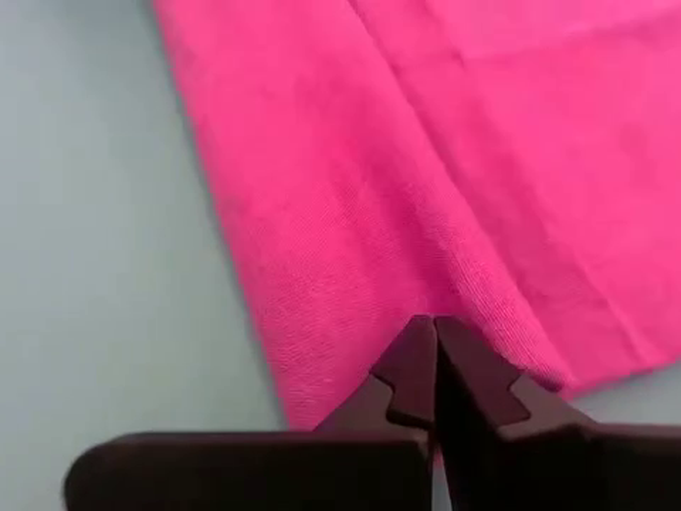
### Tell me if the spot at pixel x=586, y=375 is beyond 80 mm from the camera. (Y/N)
Y

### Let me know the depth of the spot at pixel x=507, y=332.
115 mm

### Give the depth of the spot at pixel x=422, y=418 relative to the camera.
59 mm

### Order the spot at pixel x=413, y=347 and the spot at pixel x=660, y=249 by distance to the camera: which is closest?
The spot at pixel x=413, y=347

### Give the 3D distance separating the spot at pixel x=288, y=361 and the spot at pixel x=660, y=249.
120 mm

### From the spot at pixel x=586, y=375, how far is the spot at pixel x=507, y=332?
29 mm

